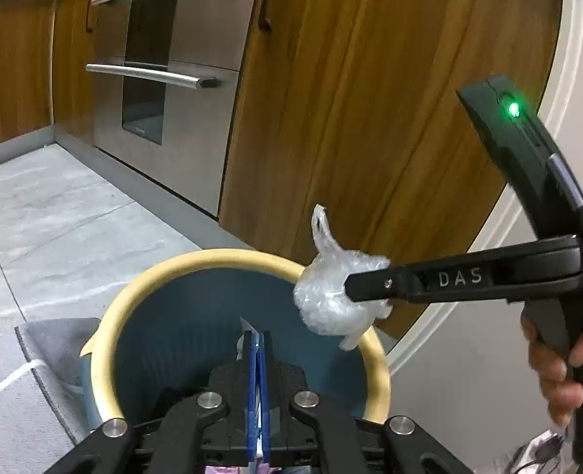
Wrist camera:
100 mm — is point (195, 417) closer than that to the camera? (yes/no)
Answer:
Yes
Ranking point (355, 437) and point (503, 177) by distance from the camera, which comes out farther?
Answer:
Point (503, 177)
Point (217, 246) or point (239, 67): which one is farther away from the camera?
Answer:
Point (217, 246)
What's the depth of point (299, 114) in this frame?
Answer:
432 mm
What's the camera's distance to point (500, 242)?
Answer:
249 mm
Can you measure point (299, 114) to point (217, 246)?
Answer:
357 mm
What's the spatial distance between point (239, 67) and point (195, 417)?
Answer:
509 mm
